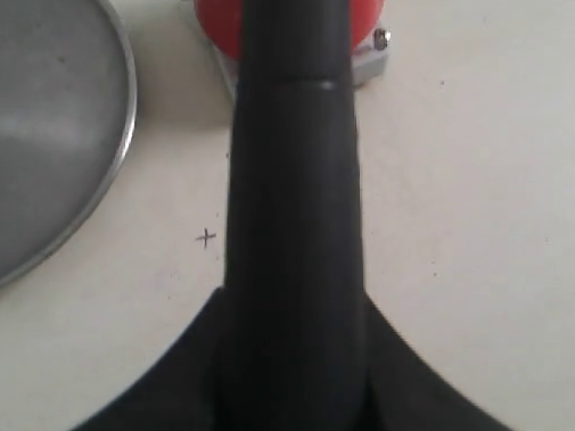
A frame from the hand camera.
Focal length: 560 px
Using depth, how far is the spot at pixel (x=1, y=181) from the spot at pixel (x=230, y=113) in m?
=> roughly 0.12 m
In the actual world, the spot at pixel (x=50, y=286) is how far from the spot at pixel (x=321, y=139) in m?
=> roughly 0.23 m
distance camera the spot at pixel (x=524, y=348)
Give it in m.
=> roughly 0.26 m
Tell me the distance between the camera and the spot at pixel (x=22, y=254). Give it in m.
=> roughly 0.26 m
